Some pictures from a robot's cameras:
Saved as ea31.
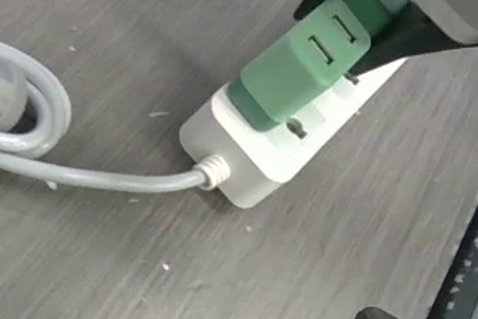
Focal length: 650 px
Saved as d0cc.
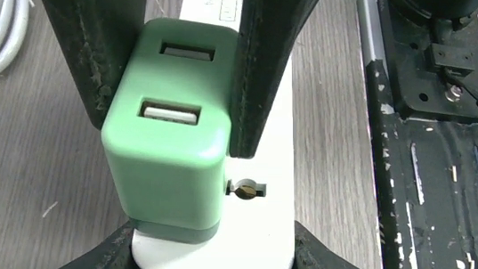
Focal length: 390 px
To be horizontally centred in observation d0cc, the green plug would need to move right.
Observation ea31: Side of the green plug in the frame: right.
